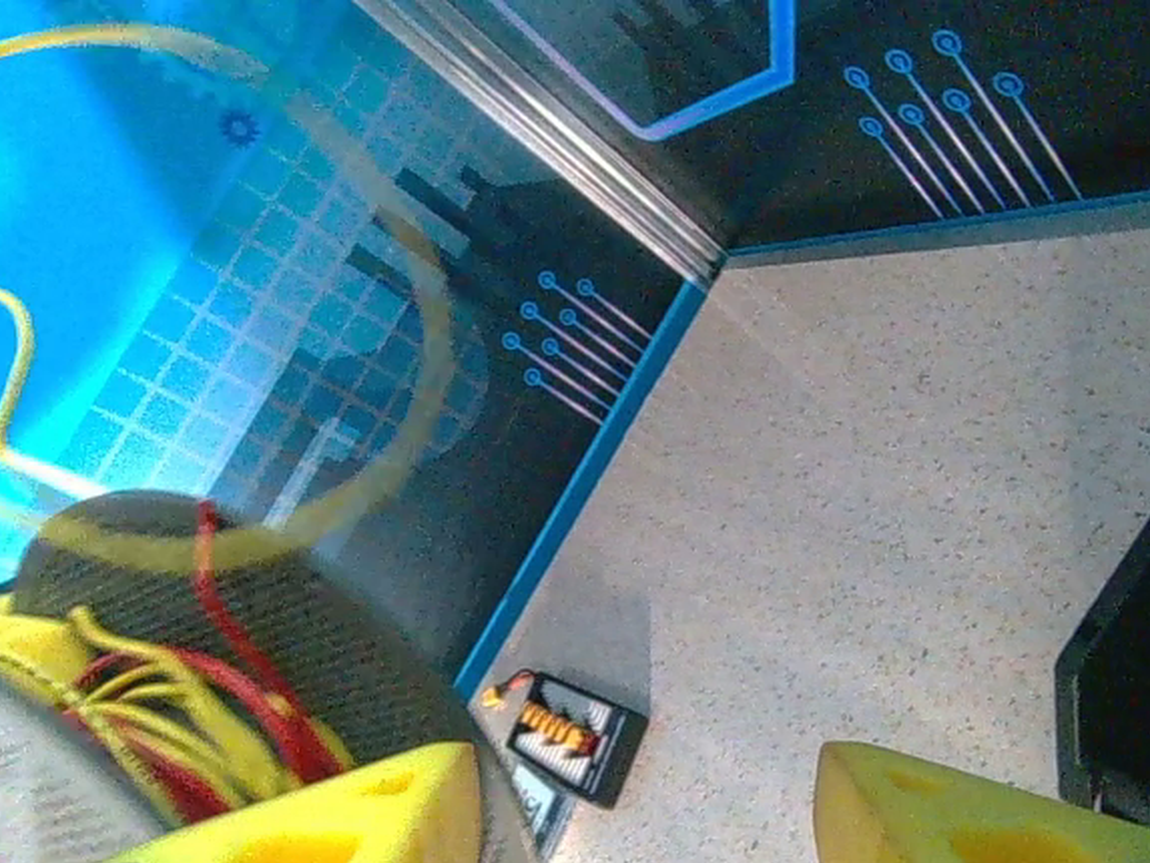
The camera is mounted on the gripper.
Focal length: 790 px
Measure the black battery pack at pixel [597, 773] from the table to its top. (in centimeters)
about 2.0 centimeters
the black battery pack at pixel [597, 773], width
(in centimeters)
about 6.7 centimeters
